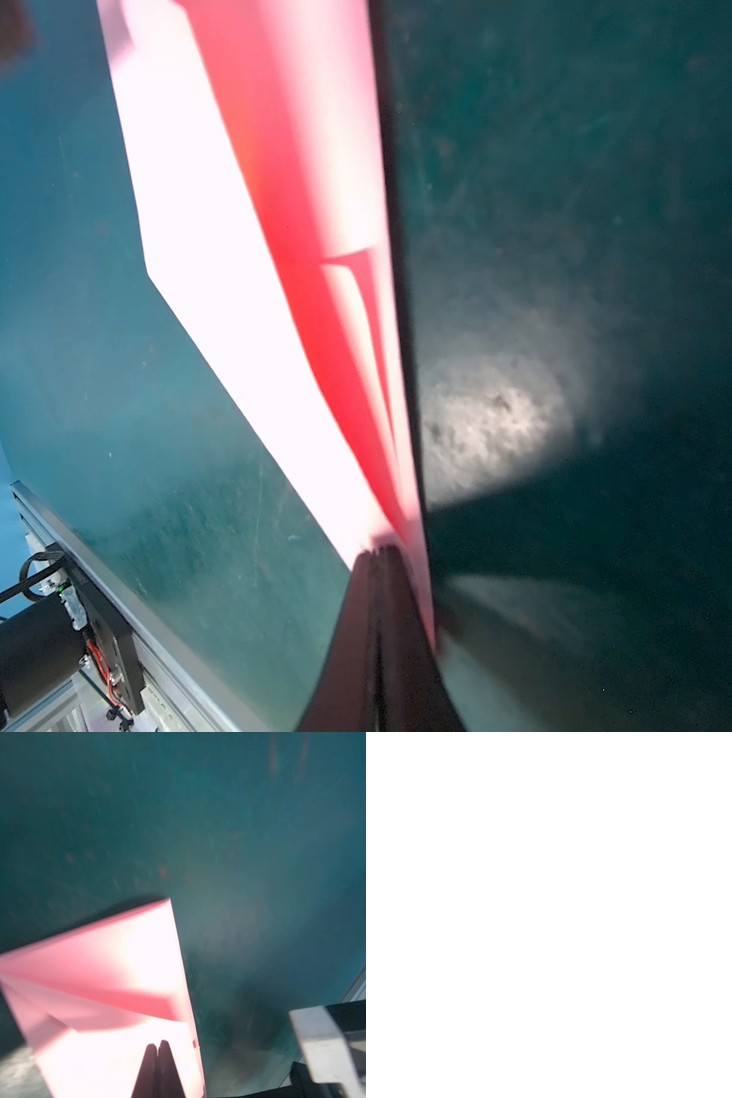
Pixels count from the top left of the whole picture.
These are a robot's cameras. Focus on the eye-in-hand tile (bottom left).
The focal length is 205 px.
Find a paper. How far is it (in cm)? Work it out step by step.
Location: (109, 985)
Edges: (20, 1027), (188, 994)
Apparent size = sqrt((188 - 20)^2 + (1027 - 994)^2) = 171 px
Physical size: about 10.1 cm
Distance = focal length * physical size / apparent size = 205 * 10.1 / 171 = 12.1 cm
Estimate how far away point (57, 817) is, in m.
0.094
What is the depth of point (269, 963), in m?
0.204
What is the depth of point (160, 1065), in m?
0.076
